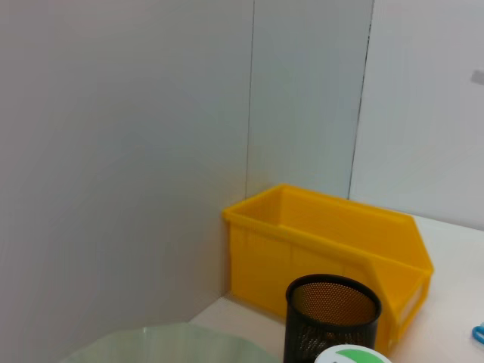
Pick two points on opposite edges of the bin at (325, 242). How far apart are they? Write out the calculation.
Real span: about 24.9 cm
Edges: (227, 229), (427, 294)
Span in the image = sqrt((427 - 227)^2 + (294 - 229)^2) = 210 px
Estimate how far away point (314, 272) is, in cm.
49.9
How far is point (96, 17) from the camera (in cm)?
34.9
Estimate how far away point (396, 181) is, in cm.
90.6
